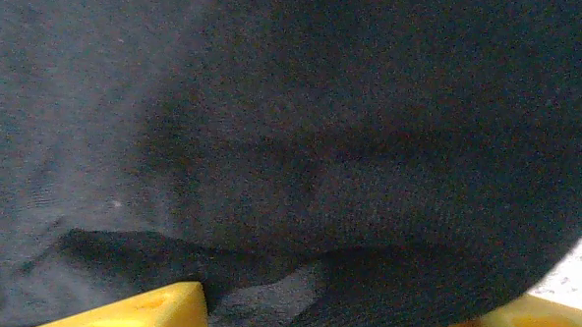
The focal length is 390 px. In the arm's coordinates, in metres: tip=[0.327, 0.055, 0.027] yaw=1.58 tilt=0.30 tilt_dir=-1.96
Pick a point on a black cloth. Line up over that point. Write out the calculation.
Black cloth: pixel (346, 122)
Where the gripper would land: (320, 296)
Gap right in the picture ≈ 0.007 m
Gap up in the picture ≈ 0.045 m
Picture right, in the arm's axes = (cos(yaw), sin(yaw)) = (cos(1.58), sin(1.58)) = (-0.009, 1.000)
Picture up, in the arm's axes = (-sin(yaw), cos(yaw)) = (-1.000, -0.009)
Move = gap right · picture right + gap up · picture up = 0.007 · (-0.009, 1.000) + 0.045 · (-1.000, -0.009) = (-0.045, 0.007) m
New position = tip + move = (0.327, 0.055) + (-0.045, 0.007) = (0.282, 0.062) m
Distance to move = √((-0.045)² + 0.007²) = 0.046 m
Lined up to begin with (within 0.02 m)? 0.046 ≥ 0.02, so no
